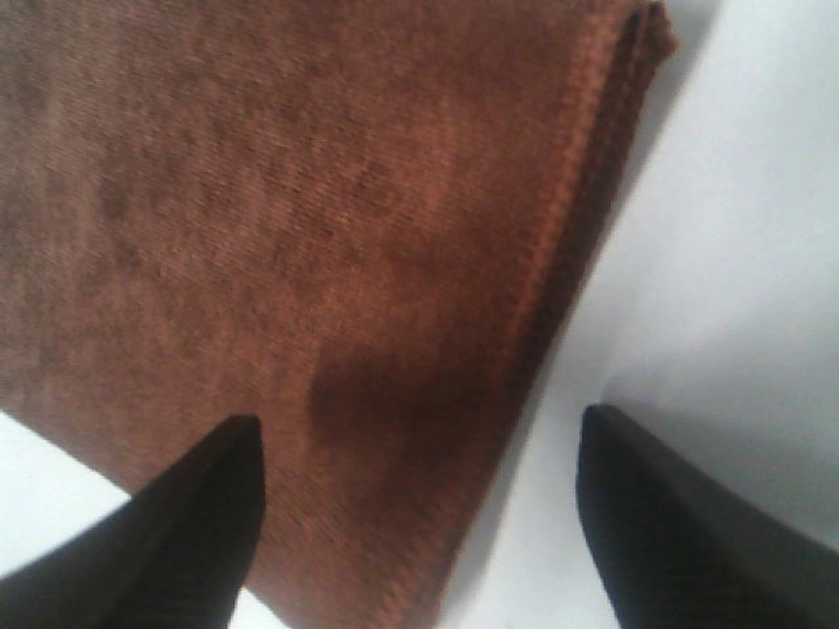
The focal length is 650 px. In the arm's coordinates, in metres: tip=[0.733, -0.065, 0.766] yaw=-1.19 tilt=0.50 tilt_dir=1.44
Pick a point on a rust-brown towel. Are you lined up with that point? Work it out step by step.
Rust-brown towel: pixel (312, 216)
Where the gripper would land: (422, 460)
Error right in the picture: about -0.023 m
Error up in the picture: about 0.044 m
Picture right, in the arm's axes = (cos(yaw), sin(yaw)) = (cos(-1.19), sin(-1.19)) = (0.372, -0.928)
Picture up, in the arm's axes = (-sin(yaw), cos(yaw)) = (0.928, 0.372)
Move = error right * picture right + error up * picture up = -0.023 * (0.372, -0.928) + 0.044 * (0.928, 0.372) = (0.032, 0.038) m
Goal = tip + move = (0.733, -0.065) + (0.032, 0.038) = (0.765, -0.027) m
Distance to move = sqrt(0.032^2 + 0.038^2) = 0.050 m
Lined up (within 0.02 m)? 0.050 >= 0.02, so no
